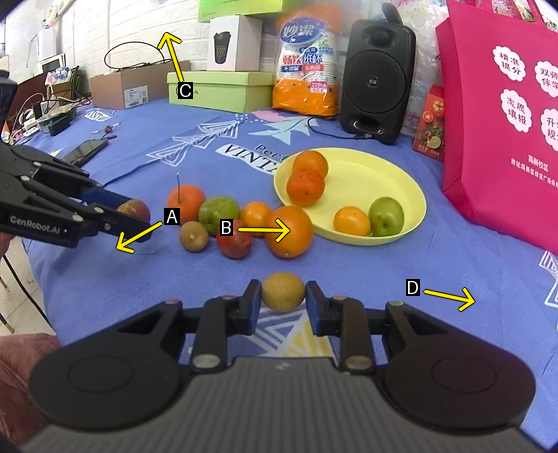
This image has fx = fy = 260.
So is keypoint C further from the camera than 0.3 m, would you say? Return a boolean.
True
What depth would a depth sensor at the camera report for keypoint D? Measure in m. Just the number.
0.181
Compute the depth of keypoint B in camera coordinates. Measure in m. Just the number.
0.204
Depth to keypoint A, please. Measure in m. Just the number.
0.214
